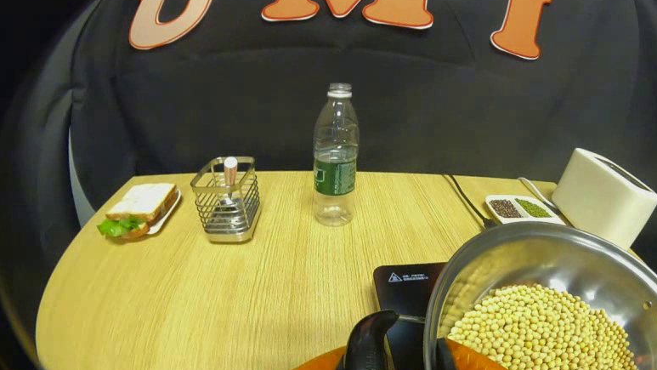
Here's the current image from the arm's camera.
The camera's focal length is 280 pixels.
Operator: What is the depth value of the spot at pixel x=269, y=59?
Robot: 56.1 centimetres
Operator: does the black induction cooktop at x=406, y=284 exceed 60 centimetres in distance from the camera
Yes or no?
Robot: no
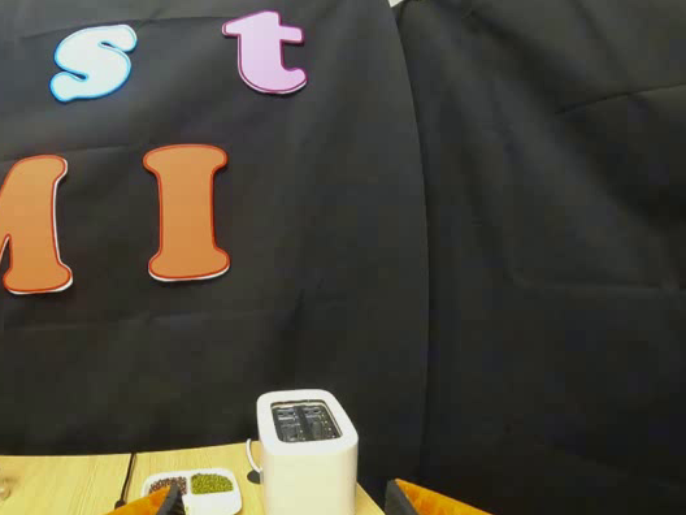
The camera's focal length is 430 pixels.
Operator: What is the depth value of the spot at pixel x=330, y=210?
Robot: 95.2 centimetres
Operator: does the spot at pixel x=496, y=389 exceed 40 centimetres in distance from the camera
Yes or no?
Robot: yes
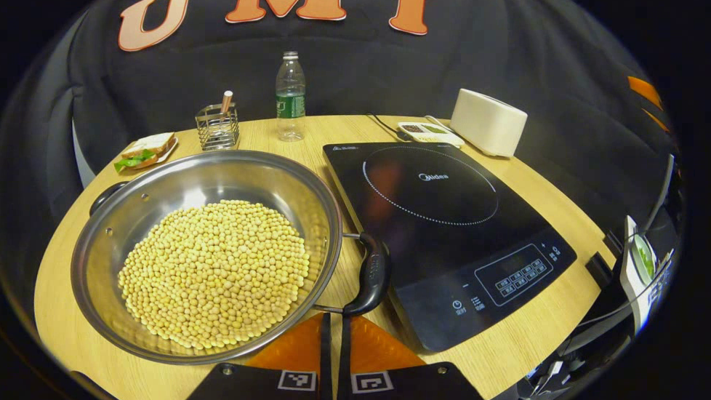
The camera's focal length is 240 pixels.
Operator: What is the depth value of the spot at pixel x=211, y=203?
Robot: 26.2 centimetres
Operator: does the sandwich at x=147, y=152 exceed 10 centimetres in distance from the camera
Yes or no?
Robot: yes
